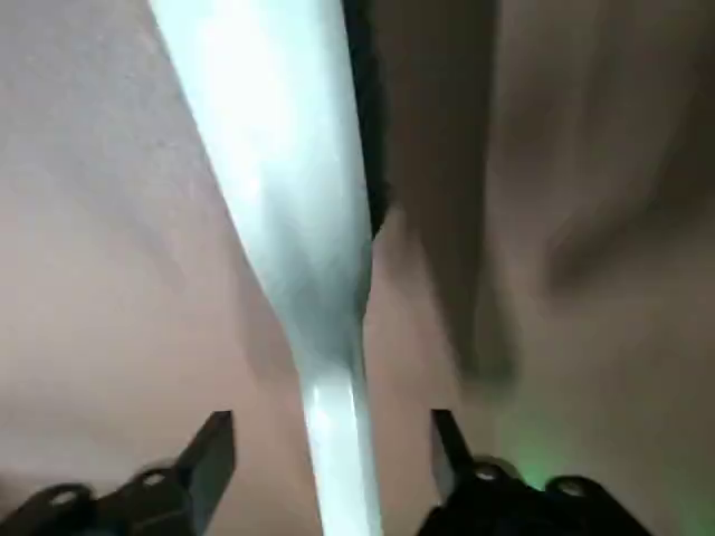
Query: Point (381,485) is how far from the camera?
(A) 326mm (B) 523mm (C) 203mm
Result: (A)
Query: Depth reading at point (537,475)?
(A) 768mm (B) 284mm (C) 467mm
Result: (B)
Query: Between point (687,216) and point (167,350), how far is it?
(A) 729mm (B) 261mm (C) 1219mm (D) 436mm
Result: (B)
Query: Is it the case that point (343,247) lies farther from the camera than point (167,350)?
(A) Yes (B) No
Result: (B)
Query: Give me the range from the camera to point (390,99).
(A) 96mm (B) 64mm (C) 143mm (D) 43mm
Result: (C)
